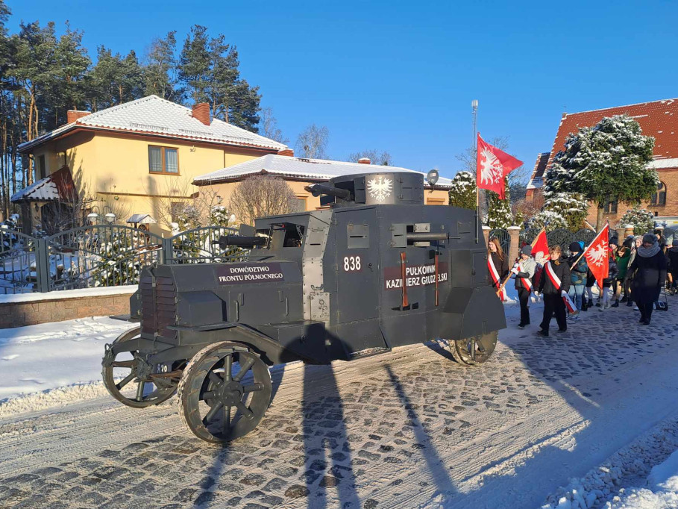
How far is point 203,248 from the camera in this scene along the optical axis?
12.1 metres

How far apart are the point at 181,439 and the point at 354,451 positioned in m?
1.71

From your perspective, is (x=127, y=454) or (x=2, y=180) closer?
(x=127, y=454)

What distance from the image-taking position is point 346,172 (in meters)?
26.9

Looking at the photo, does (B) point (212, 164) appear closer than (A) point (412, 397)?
No

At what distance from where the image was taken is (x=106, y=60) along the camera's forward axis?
3906cm

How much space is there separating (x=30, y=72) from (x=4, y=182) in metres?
10.4

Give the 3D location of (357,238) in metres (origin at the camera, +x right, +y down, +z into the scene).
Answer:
(0.22, -0.19, 6.11)

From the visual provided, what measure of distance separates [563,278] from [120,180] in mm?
21204

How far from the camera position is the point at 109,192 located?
24.5 meters

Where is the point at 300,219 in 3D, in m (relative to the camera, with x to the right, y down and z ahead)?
(-0.45, -0.42, 6.17)

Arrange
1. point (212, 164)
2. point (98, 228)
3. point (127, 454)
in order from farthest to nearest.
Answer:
point (212, 164)
point (98, 228)
point (127, 454)

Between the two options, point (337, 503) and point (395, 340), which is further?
point (395, 340)

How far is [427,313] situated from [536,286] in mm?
6064

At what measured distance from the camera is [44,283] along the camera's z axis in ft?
32.3

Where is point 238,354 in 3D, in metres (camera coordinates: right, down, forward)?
(-1.03, 1.02, 5.30)

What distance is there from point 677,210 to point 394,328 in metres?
40.6

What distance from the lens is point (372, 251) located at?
623 cm

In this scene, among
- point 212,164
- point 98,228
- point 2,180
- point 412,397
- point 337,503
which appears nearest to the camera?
point 337,503

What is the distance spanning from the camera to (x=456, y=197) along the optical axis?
24022mm

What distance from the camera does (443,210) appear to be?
7.23m

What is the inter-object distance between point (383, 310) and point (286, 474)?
2541 mm

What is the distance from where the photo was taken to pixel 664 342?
893cm
